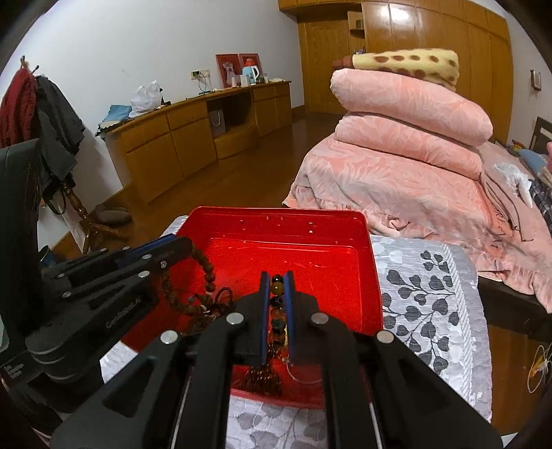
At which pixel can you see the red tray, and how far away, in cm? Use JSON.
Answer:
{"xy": [276, 212], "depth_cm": 29.0}

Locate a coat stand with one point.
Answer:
[86, 226]

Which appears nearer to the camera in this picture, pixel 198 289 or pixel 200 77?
pixel 198 289

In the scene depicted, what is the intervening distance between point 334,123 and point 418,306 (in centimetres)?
294.0

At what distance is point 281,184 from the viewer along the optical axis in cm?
144.7

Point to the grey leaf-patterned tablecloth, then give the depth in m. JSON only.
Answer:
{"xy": [427, 283], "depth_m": 0.233}

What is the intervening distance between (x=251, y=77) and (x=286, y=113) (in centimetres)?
75.2

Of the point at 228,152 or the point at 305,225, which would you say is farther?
the point at 228,152

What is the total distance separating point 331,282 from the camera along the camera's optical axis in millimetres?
265

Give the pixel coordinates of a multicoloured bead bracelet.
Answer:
(277, 288)

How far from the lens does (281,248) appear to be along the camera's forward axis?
1.046 feet

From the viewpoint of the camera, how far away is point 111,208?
4.417 ft

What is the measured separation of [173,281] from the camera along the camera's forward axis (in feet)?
0.827

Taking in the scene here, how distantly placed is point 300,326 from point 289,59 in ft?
12.515

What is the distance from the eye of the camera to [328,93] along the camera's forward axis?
3037 mm

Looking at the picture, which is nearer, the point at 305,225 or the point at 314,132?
the point at 305,225

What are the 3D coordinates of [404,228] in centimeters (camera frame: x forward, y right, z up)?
(57.6, 39.7, -0.7)

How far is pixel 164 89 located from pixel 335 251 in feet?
6.759

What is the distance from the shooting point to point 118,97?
1122mm

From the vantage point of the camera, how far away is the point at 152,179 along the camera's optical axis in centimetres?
130.5

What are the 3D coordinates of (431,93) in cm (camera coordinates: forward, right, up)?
(46.3, 52.0, 44.7)
